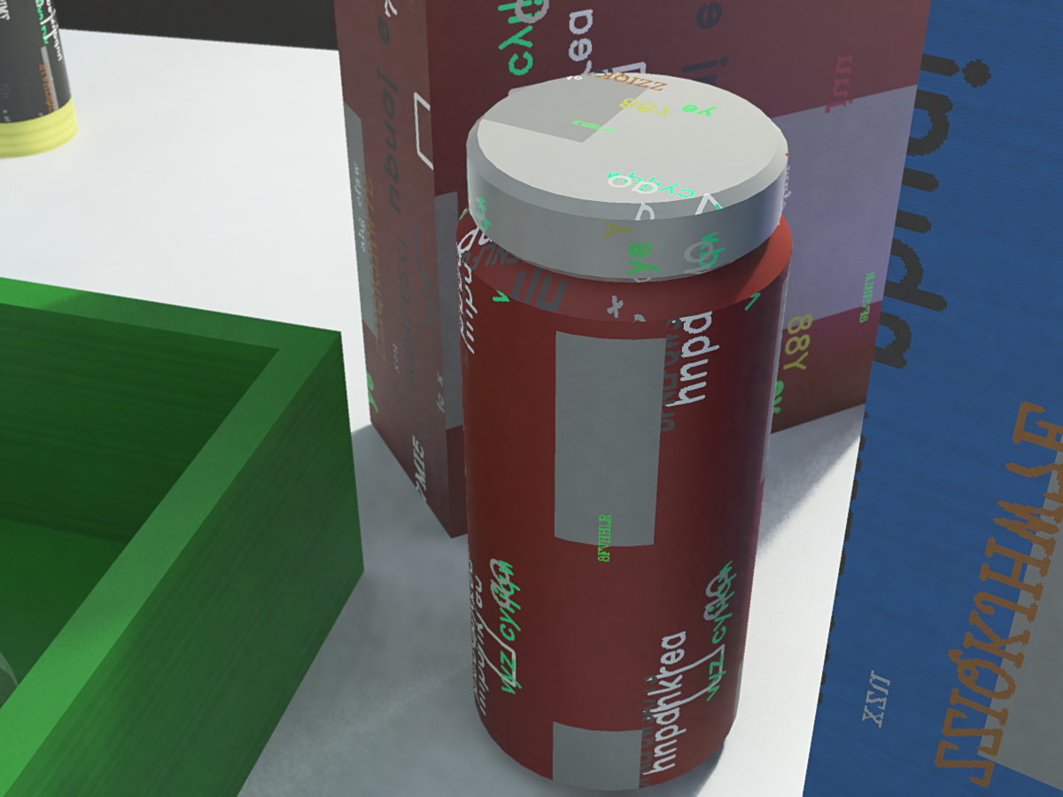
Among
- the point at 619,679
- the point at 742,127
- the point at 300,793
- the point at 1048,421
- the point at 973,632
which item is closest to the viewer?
the point at 1048,421

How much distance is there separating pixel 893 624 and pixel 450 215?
0.144 m

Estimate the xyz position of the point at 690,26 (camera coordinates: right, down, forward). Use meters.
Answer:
(0.037, -0.087, 0.335)

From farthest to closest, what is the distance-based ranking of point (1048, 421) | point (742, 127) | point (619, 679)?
point (619, 679) > point (742, 127) > point (1048, 421)

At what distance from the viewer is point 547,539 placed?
275 mm

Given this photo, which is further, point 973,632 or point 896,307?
point 973,632

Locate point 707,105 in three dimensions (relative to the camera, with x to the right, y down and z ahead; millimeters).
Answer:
(32, -54, 265)

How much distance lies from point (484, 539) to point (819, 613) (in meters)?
0.114

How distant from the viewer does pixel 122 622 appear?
0.845 ft

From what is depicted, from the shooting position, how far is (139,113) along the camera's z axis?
611 mm

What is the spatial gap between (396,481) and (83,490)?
0.280 feet

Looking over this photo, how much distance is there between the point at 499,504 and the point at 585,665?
0.039 metres

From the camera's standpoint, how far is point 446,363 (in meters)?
0.355

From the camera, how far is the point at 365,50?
34.4cm

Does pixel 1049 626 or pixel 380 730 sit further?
pixel 380 730

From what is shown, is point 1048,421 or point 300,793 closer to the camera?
point 1048,421

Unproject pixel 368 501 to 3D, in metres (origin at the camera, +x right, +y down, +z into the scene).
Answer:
(-0.045, 0.029, 0.402)

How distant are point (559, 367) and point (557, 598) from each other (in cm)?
5.5

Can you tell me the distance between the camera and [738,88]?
35.1cm

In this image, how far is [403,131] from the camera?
1.099ft

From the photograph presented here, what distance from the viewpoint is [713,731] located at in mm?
316

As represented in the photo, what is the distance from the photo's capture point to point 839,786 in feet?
0.889

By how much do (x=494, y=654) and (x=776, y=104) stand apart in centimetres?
15.4
